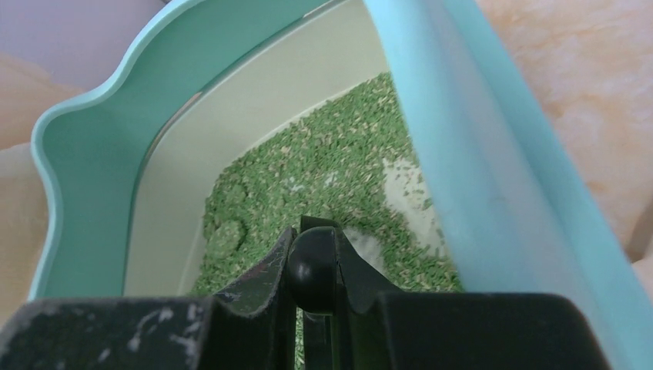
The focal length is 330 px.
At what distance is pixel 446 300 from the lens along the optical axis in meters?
0.034

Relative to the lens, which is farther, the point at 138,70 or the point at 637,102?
the point at 138,70

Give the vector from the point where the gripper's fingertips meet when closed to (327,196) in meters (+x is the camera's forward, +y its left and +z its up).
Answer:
(0.148, -0.005, 0.012)

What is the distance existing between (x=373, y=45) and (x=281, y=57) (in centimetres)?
7.5

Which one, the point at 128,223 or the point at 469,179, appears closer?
the point at 469,179

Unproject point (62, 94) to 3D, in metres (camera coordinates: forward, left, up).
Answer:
(0.326, 0.262, 0.092)

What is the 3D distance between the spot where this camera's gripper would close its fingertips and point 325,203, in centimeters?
14.8

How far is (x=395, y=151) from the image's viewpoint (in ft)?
0.901

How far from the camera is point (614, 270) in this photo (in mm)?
109

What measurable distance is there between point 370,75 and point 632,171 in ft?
0.636

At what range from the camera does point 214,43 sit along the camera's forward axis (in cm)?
24.1

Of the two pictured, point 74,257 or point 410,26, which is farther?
point 74,257

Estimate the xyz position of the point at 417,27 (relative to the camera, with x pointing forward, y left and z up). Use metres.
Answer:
(0.107, -0.029, 0.052)

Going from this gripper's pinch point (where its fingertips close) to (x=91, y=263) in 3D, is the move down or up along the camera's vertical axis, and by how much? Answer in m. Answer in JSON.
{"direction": "down", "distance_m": 0.038}

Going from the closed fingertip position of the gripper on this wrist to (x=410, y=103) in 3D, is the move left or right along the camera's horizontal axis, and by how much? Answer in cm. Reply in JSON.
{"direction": "right", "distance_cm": 2.8}

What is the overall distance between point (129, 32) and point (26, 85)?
1.338ft

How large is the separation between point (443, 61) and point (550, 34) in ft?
0.652

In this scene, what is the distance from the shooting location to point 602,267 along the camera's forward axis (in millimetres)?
110

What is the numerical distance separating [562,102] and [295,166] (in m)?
0.219

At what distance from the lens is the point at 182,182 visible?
35.0 cm

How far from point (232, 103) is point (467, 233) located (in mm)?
278

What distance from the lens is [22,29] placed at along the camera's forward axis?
0.525 m

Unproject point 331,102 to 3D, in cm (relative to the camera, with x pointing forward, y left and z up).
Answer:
(31.8, -0.4, 8.1)

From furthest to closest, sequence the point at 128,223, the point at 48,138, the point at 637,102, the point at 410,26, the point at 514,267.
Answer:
the point at 128,223
the point at 48,138
the point at 637,102
the point at 410,26
the point at 514,267

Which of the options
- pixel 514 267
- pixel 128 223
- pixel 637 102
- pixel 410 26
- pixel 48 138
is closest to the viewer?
pixel 514 267

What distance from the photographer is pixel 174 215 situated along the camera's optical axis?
34.2 centimetres

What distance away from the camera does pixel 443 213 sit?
8.3 centimetres
